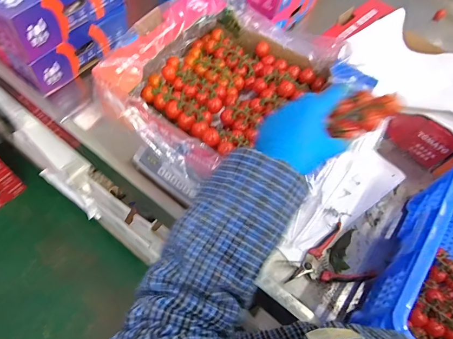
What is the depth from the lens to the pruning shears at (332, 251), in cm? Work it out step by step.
Edge pixels: (286, 278), (374, 276)
Actual span parallel to the image plane ≈ 17.1 cm
Span in the image = √((374 − 286)² + (278 − 276)²) = 88 px
Focal length ≈ 310 px
Distance = focal length × actual span / span in the image = 310 × 17.1 / 88 = 60.2 cm
